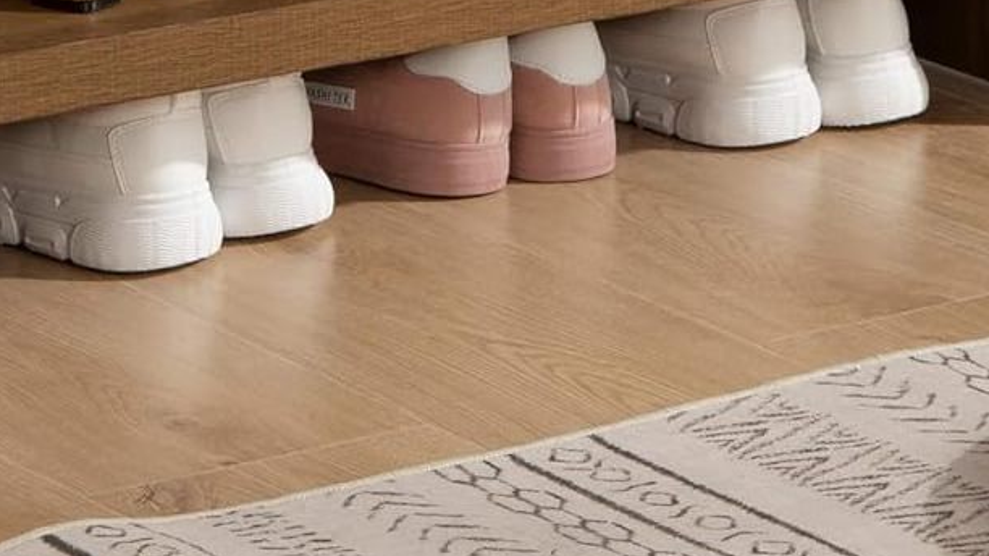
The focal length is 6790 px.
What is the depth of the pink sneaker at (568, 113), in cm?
469.3
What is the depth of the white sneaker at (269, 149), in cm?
450.0
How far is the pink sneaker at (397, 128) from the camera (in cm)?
463.8
